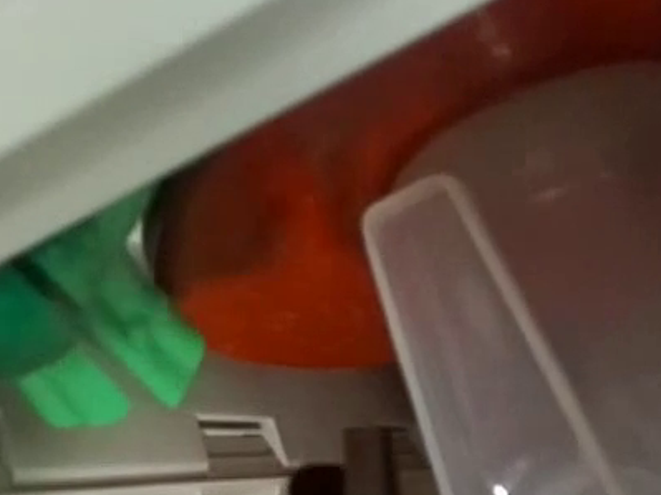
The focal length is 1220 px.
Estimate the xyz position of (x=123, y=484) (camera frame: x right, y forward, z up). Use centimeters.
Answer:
(-3.9, 22.8, -4.5)

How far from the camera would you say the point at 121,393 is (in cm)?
18.9

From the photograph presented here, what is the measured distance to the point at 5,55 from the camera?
0.13 metres

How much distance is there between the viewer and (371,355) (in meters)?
0.30

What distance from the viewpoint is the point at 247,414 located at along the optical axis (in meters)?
0.28

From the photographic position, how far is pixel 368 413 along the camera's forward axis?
1.090 feet

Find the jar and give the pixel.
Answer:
[603,257]

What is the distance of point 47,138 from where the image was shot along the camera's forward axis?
12.5cm

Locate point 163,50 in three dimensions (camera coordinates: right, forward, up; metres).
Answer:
(-0.016, 0.119, 0.019)

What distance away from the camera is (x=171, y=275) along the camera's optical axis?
200 millimetres

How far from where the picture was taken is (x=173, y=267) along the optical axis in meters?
0.20
